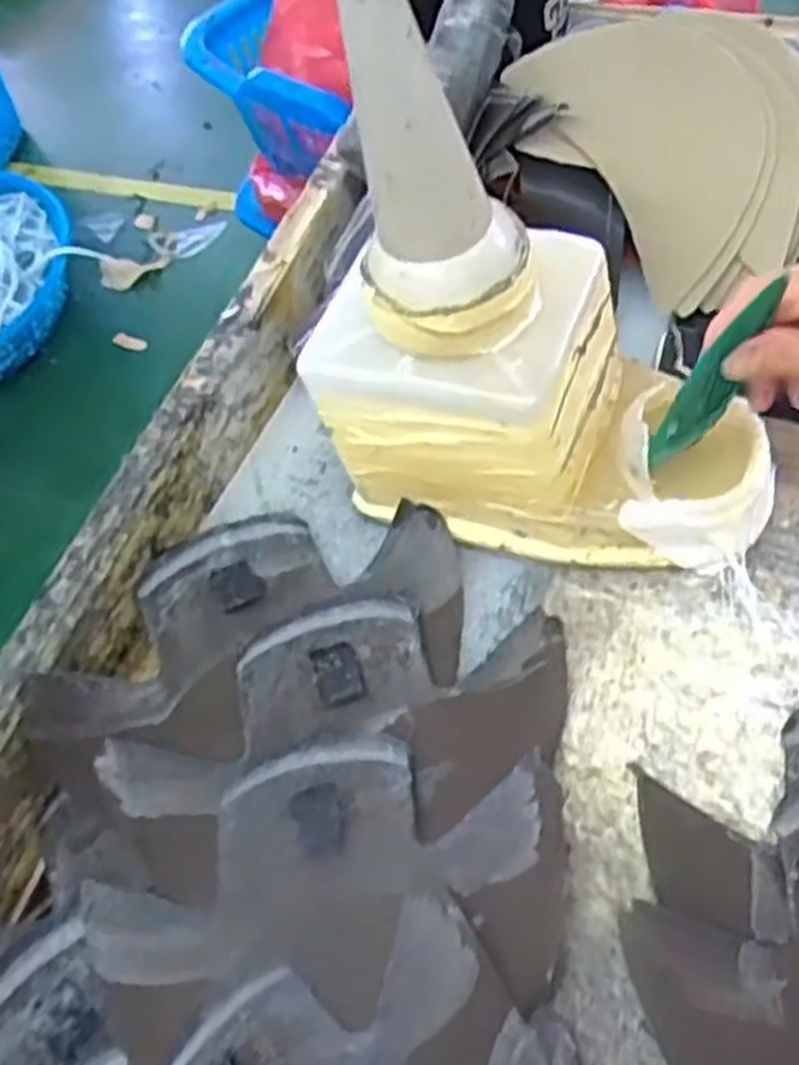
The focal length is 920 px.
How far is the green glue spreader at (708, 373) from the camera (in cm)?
38.2
